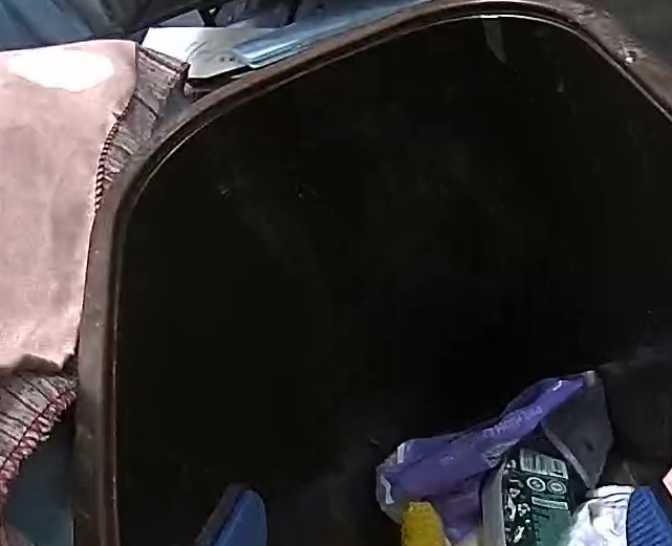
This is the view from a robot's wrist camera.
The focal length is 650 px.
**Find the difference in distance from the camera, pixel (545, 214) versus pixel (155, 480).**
125 millimeters

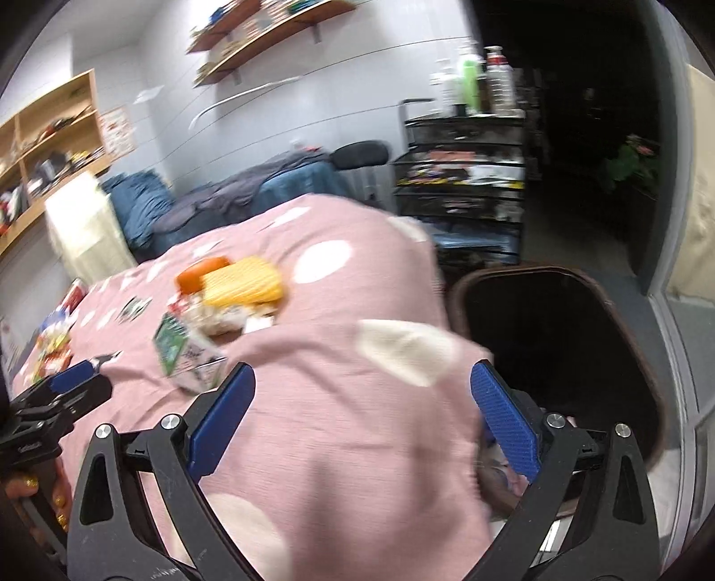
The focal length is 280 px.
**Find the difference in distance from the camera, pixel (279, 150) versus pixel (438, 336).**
1337 millimeters

